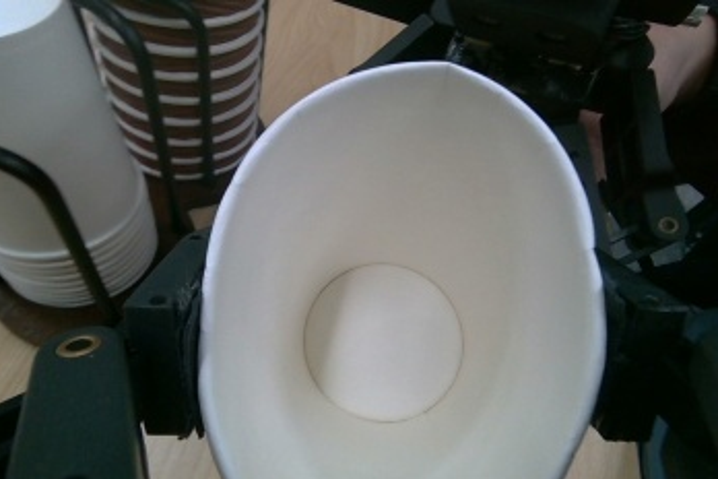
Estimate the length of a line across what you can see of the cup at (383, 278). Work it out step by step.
Actual size ≈ 6.4 cm
Edge pixels: (205, 278), (601, 278)
Size in the image = 601 − 205 = 396 px
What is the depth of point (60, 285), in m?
0.203
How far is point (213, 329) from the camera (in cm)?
7.4
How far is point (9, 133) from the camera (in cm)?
14.4
